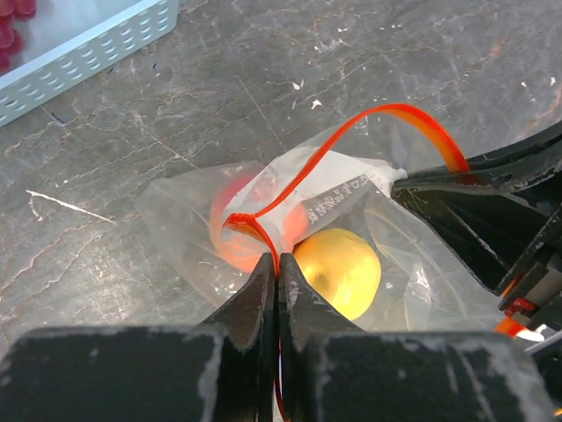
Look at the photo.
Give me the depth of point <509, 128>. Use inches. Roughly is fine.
Estimated at 16 inches.

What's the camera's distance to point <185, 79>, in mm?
It's roughly 305 millimetres from the lens.

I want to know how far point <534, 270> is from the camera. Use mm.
About 140 millimetres from the camera.

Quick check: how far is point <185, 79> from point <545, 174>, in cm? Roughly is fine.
Roughly 27 centimetres in a straight line.

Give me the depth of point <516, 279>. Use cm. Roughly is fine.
That's 16 centimetres.

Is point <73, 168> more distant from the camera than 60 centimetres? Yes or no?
No

